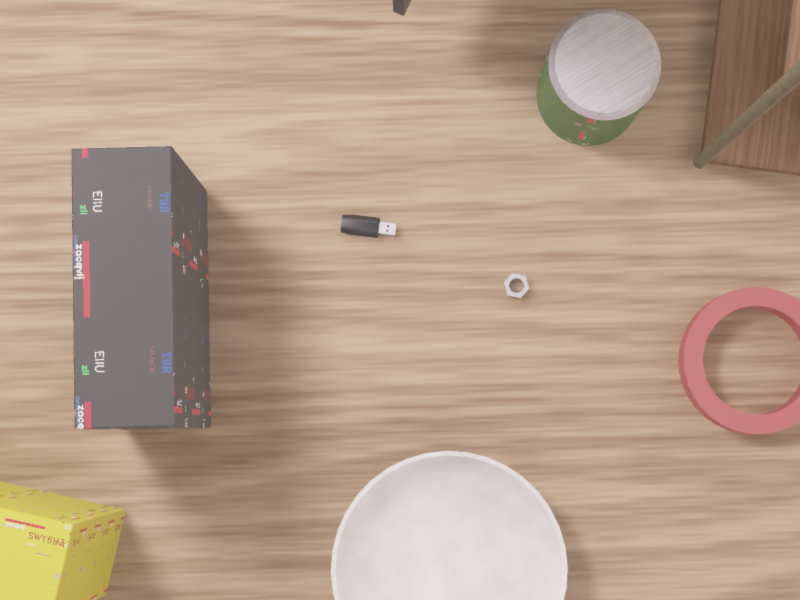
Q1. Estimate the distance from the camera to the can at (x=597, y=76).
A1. 113 cm

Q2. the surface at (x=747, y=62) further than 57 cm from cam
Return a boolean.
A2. true

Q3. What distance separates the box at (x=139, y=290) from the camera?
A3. 103 cm

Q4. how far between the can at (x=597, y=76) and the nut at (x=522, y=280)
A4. 17 cm

